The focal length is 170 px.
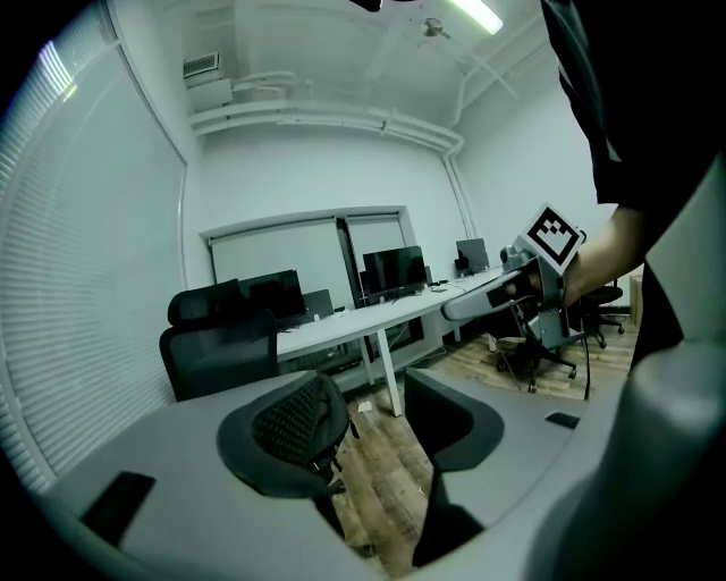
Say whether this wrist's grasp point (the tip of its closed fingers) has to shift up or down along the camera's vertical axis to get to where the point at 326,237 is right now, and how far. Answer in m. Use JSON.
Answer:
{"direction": "up", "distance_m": 0.602}

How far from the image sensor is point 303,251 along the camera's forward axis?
1.755 metres

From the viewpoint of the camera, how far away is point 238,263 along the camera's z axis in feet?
4.989

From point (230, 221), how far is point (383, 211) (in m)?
1.747

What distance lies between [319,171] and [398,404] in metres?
2.423

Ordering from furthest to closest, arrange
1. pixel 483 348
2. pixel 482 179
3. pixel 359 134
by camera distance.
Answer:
pixel 482 179, pixel 359 134, pixel 483 348

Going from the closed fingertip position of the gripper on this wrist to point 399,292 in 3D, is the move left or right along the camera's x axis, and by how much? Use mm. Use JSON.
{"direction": "right", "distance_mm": 381}

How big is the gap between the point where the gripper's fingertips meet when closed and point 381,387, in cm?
177.2

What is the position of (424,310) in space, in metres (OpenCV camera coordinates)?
(0.450, 0.166, 1.175)

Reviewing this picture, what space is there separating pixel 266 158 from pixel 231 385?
2154 millimetres

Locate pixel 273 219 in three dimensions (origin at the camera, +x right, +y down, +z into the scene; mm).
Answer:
(-887, -685, 1572)

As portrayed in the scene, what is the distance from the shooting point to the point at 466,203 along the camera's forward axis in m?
2.489

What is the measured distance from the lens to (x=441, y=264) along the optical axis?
2.202m

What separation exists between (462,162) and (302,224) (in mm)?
2958

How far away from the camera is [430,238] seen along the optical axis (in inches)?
85.20

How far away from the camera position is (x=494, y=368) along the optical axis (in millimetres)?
1304

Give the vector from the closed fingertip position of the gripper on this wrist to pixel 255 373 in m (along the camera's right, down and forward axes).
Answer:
(-0.428, 0.293, 0.469)

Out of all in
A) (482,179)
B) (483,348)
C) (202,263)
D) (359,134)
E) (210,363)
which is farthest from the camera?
(482,179)

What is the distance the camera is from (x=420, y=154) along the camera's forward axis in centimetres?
230.1

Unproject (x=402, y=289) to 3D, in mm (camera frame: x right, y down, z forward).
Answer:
(407, 29, 1695)

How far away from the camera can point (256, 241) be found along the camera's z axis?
1.592m

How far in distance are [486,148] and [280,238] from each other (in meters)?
3.322

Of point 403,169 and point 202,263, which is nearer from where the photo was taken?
point 202,263

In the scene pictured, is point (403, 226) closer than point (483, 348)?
No

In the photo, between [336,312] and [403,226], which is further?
[403,226]

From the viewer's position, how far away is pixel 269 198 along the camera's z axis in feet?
4.967

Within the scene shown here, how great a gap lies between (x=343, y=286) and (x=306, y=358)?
3.513 ft
